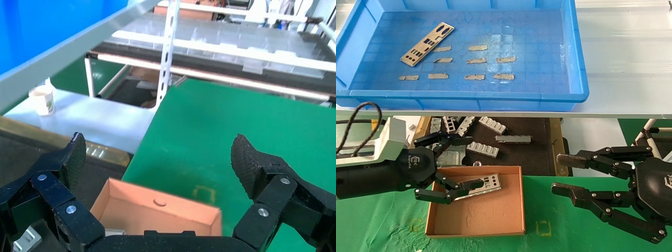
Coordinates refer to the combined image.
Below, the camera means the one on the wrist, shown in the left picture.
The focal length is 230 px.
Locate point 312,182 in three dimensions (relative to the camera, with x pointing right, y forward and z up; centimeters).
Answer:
(28.8, 48.0, -11.2)

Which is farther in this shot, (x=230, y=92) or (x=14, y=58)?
(x=230, y=92)

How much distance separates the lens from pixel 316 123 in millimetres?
651

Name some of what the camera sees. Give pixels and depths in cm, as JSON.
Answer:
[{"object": "box", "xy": [155, 210], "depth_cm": 38.6}, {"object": "paper cup", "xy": [42, 100], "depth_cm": 71.7}]

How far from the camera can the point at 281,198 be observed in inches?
3.83

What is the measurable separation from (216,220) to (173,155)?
0.171m

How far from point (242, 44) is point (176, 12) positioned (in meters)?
0.581

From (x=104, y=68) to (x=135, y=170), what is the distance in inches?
66.37

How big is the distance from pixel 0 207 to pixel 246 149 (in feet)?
0.423

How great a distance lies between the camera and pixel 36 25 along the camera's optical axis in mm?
152

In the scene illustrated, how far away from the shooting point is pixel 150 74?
1727mm

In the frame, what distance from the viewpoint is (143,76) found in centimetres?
175.0

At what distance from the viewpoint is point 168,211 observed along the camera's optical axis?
1.254 feet

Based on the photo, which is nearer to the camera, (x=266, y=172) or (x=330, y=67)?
(x=266, y=172)

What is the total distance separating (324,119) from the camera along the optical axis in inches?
26.42

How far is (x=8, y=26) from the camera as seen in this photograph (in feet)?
0.426

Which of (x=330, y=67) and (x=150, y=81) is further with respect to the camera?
(x=150, y=81)

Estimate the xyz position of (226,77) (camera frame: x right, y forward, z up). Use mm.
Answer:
(242, 983, 203)
